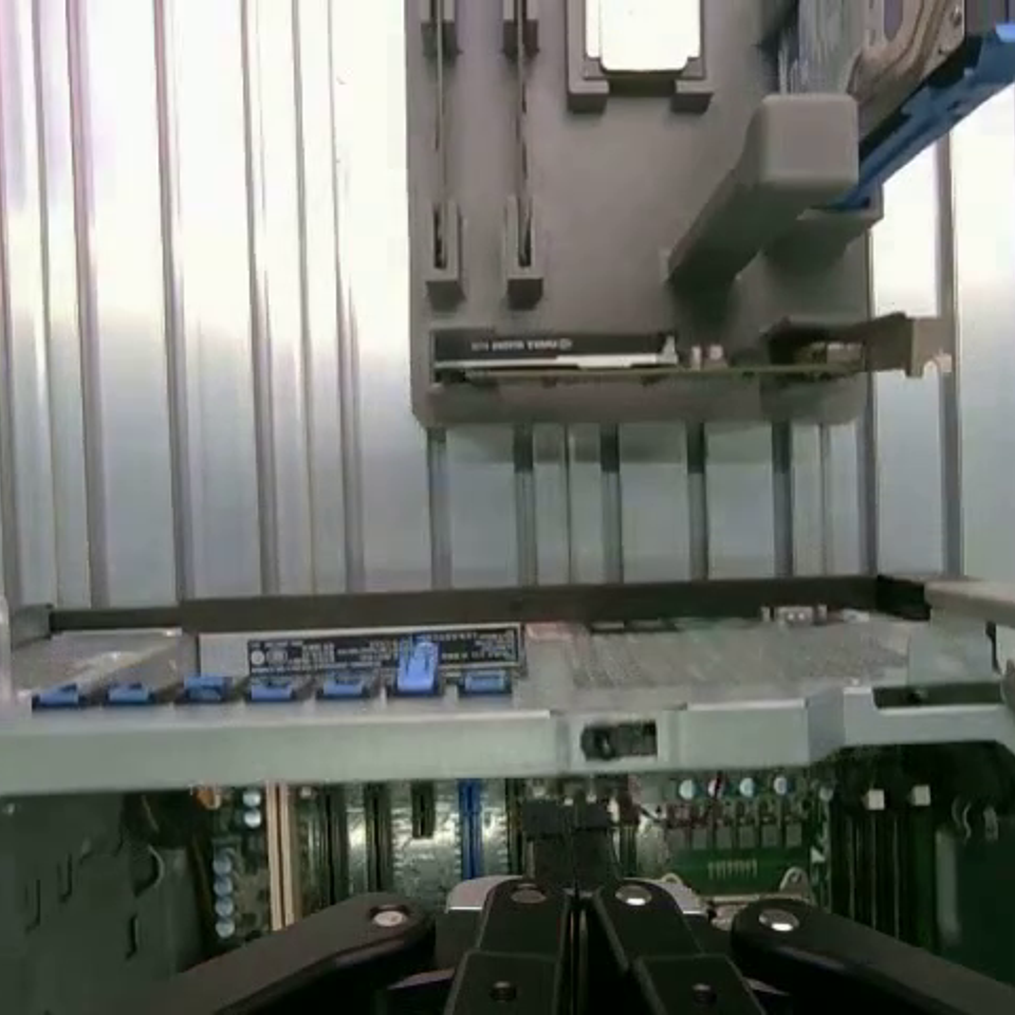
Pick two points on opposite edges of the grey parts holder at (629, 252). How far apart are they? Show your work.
True span ~ 19.8 cm
Edge pixels: (410, 212), (877, 207)
Apparent span = sqrt((877 - 410)**2 + (212 - 207)**2) = 467 px
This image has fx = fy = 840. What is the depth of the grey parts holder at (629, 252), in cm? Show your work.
Distance = focal length * true span / apparent span = 840 * 19.8 / 467 = 35.6 cm
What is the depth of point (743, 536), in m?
0.389
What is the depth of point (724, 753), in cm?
21.8
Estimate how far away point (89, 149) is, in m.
0.383
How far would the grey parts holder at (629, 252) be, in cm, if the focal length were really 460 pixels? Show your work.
Distance = focal length * true span / apparent span = 460 * 19.8 / 467 = 19.5 cm
